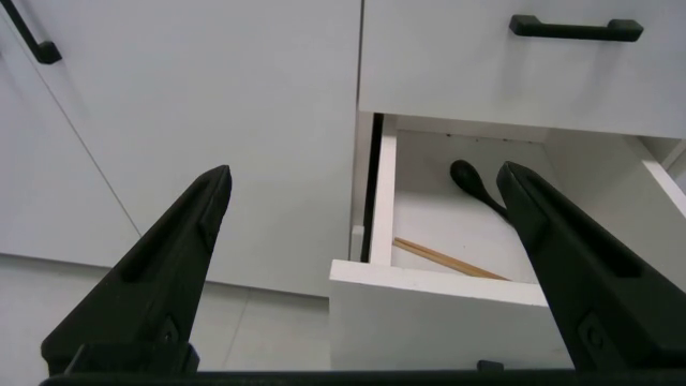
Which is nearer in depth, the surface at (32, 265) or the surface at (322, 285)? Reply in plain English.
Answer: Pretty sure it's the surface at (322, 285).
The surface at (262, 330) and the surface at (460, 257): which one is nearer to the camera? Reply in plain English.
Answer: The nearer one is the surface at (460, 257).
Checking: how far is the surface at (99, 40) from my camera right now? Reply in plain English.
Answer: The depth is 385 mm.
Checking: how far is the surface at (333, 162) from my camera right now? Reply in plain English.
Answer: It's 462 mm away.
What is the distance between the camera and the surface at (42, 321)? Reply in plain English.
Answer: 774 mm or so.
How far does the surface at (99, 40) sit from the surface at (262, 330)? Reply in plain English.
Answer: My estimate is 554 mm.
